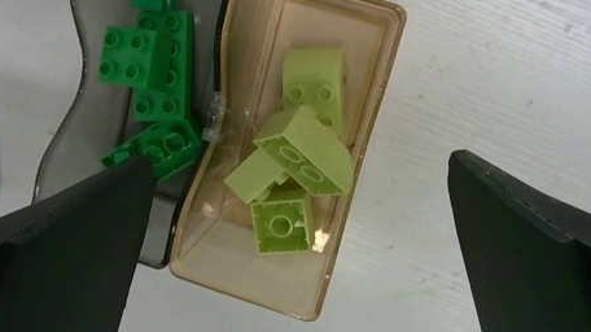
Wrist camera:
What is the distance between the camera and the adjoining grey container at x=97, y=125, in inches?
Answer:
About 12.1 inches.
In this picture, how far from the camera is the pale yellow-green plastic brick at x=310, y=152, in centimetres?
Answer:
Looks like 25.7 centimetres.
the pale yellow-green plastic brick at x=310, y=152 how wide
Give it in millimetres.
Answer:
Somewhere near 33 millimetres.
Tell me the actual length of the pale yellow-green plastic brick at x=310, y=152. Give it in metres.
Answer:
Best guess, 0.056 metres.
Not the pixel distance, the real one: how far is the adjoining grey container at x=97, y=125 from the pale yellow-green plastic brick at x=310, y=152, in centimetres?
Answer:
~14.0 centimetres
